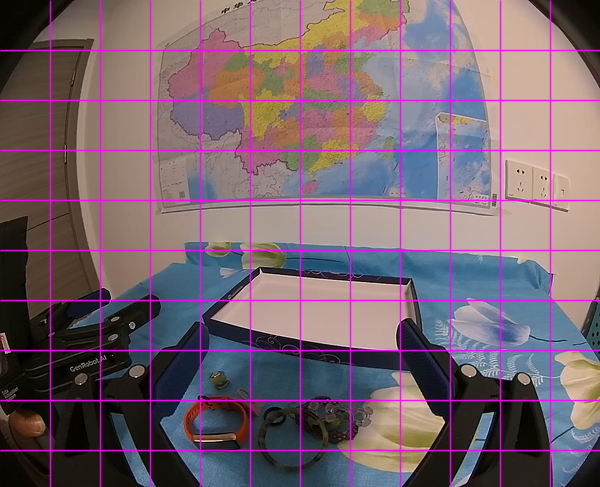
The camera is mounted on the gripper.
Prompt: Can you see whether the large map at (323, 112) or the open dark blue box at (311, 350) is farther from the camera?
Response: The large map.

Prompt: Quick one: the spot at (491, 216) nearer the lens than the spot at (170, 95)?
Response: Yep.

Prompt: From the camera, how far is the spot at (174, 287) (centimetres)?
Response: 45.0 centimeters.

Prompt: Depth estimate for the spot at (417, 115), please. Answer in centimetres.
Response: 35.5 centimeters.

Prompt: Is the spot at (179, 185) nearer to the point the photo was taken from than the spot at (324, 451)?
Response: Nope.

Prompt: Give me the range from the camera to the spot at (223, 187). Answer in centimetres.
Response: 54.9 centimeters.

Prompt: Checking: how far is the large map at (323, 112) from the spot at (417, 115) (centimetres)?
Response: 19.9 centimeters.

